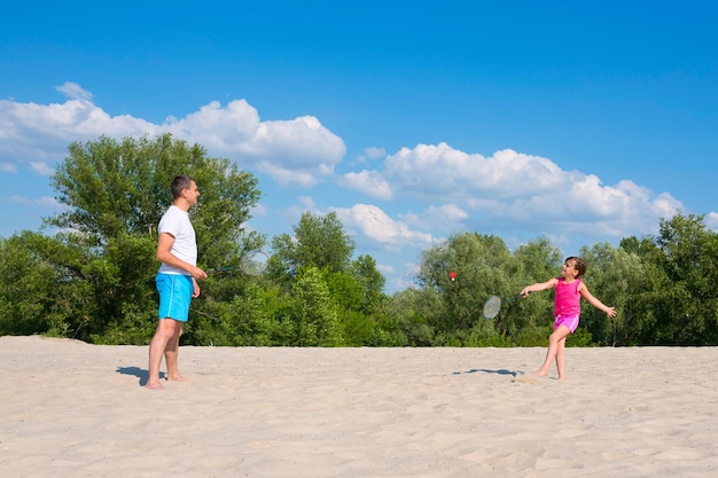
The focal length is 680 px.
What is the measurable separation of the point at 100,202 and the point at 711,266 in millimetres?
32787

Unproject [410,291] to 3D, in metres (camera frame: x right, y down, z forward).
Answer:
(3.64, 3.77, 48.75)

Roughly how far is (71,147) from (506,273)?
97.6ft

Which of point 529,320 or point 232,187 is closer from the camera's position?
point 232,187

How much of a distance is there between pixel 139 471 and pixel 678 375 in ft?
27.9

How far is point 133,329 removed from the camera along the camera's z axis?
31.2 meters

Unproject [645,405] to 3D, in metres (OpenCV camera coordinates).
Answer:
(2.96, 1.72, 7.06)

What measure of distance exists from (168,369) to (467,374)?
14.2ft

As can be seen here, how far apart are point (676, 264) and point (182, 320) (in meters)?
39.2

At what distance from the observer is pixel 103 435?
539cm

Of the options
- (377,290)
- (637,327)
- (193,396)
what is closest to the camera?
(193,396)

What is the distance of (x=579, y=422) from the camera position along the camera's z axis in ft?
19.9

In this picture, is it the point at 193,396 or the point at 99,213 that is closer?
the point at 193,396

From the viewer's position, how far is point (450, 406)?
6867 millimetres

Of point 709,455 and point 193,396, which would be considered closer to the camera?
point 709,455

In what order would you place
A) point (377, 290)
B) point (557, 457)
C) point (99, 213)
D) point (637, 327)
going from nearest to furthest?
point (557, 457)
point (99, 213)
point (637, 327)
point (377, 290)

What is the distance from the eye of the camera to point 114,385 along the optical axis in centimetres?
789

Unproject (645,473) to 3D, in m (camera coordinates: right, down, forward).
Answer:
(1.78, 1.46, 4.25)

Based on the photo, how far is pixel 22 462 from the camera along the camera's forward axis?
4488 mm

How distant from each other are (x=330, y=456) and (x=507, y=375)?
5.74 metres

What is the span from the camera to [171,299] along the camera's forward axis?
7.54 meters

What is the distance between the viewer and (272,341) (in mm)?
36094

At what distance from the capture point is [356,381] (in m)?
8.83
